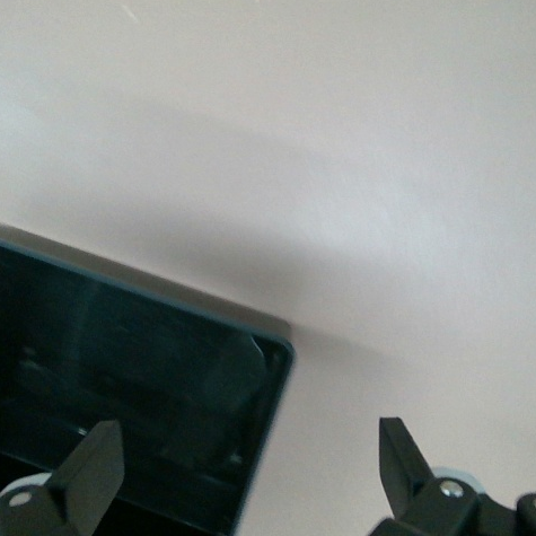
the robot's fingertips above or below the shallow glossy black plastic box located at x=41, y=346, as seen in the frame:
below
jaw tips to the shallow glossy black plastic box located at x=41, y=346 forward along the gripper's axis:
27 centimeters
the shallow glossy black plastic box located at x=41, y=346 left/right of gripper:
left
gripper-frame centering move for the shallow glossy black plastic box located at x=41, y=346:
23 centimeters to the left and 5 centimeters down
